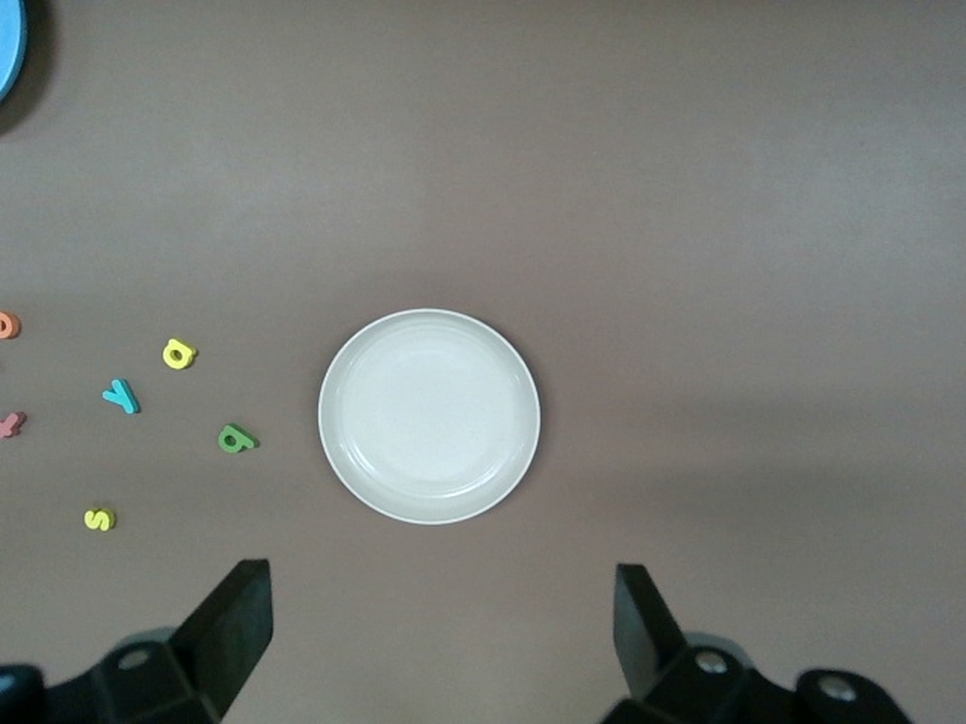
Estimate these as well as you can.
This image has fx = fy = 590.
The gap between the jaw tips and the beige plate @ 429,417 is about 15.0 inches.
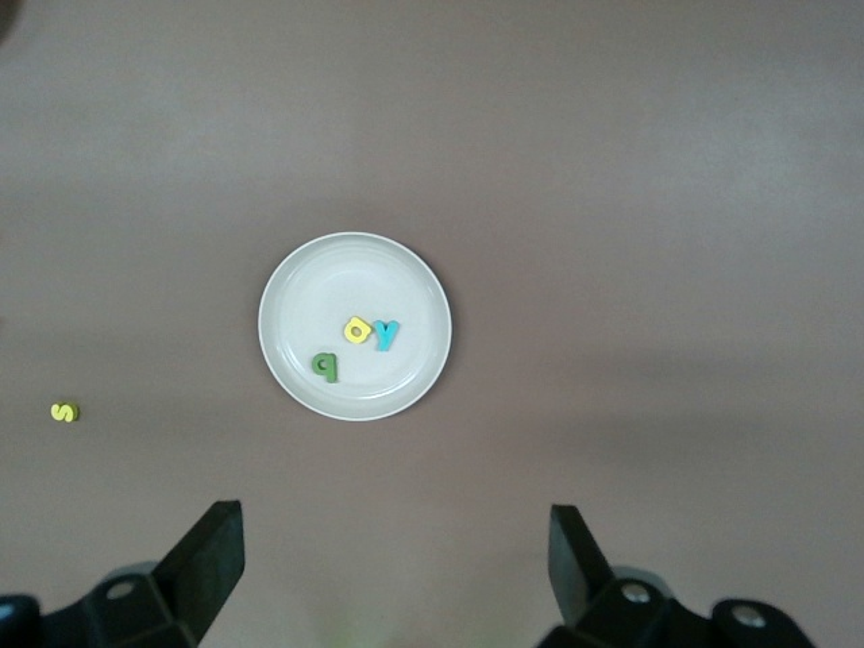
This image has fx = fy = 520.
The gap between the jaw tips and the beige plate @ 354,272 is about 16.0 inches.
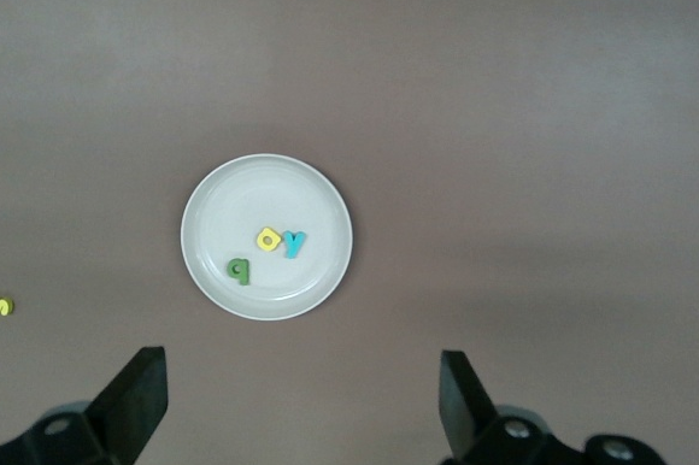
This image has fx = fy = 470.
The gap between the jaw tips and the beige plate @ 269,190 is about 15.7 inches.
